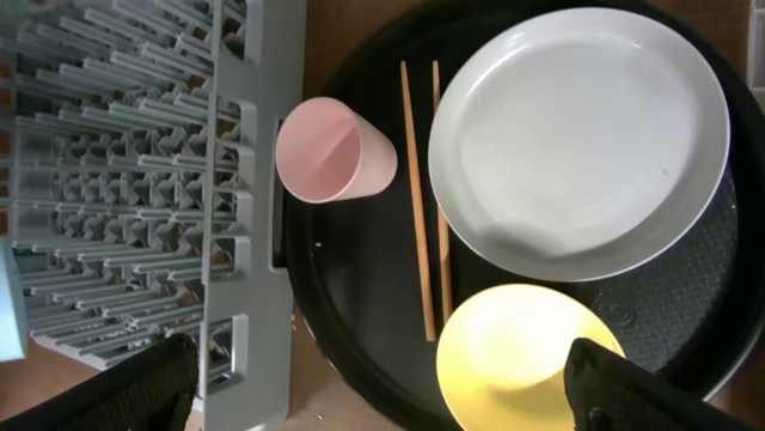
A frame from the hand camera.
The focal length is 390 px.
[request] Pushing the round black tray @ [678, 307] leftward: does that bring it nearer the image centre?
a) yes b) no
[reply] a
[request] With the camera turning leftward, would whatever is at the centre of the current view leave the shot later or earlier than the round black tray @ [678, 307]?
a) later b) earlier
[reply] a
